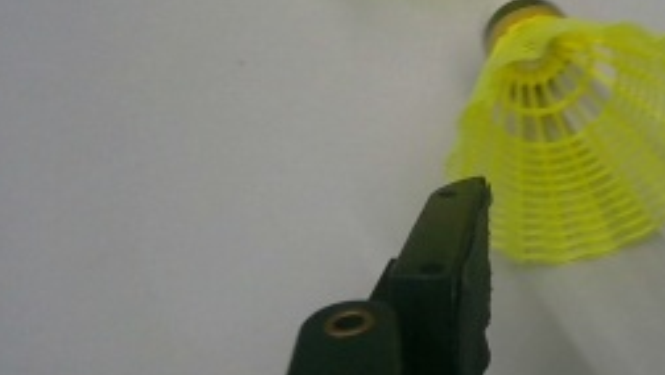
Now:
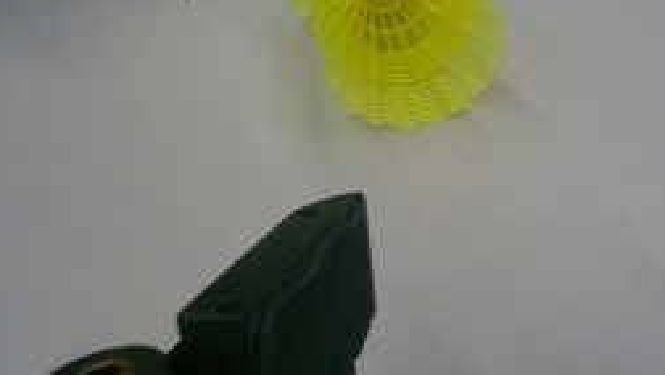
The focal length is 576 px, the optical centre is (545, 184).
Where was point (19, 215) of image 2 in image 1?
[34, 110]
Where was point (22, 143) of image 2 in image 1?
[36, 36]
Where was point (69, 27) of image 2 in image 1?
out of view
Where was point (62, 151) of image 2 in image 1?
[73, 45]
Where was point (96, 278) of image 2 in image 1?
[105, 177]
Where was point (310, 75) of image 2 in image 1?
out of view
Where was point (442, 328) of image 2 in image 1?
hidden
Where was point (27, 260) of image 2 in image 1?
[41, 156]
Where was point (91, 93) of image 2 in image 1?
out of view
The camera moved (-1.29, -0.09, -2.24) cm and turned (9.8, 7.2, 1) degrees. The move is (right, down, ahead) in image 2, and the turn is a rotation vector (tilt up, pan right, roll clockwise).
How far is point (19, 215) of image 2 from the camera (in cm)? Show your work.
Match in image 1: (34, 110)
Lens distortion: small
With the camera's turn undone = (34, 110) rotated by (-9.8, -7.2, -1) degrees = (-109, 217)
Disparity in x = -109 - 19 = -128 px
Pixels from centre = -109 - 545 = -654 px
Depth = (focal length * move right - pixels from centre * move ahead) / disparity = (576 * (-1.29) - (-654) * (-2.24)) / (-128) = (-743.04 - 1464.96) / (-128) = -2208 / (-128) = 17.2 cm
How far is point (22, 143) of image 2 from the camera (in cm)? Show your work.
Match in image 1: (36, 36)
Lens distortion: small
With the camera's turn undone = (36, 36) rotated by (-9.8, -7.2, -1) degrees = (-93, 136)
Disparity in x = -93 - 22 = -115 px
Pixels from centre = -93 - 545 = -638 px
Depth = (focal length * move right - pixels from centre * move ahead) / disparity = (576 * (-1.29) - (-638) * (-2.24)) / (-115) = (-743.04 - 1429.12) / (-115) = -2172.16 / (-115) = 18.9 cm
